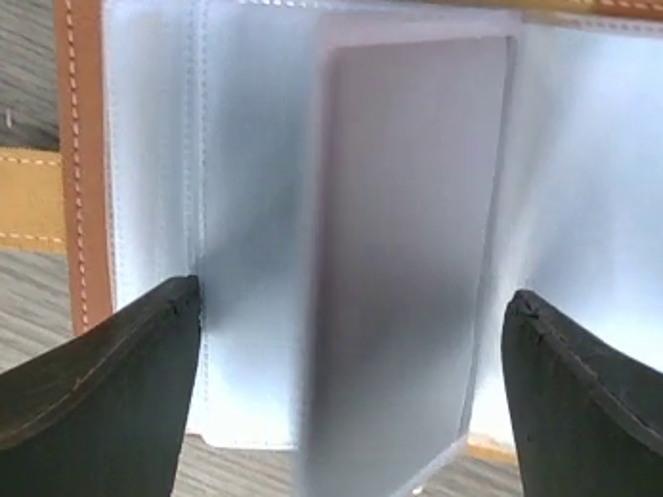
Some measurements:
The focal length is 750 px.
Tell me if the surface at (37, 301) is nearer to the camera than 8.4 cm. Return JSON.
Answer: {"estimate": false}
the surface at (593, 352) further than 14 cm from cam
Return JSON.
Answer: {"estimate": false}
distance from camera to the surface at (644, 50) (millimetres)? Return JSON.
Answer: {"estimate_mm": 132}
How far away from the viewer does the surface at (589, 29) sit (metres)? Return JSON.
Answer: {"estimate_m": 0.134}
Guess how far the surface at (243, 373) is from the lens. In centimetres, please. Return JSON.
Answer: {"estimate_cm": 16.2}
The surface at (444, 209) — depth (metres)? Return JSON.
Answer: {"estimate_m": 0.138}
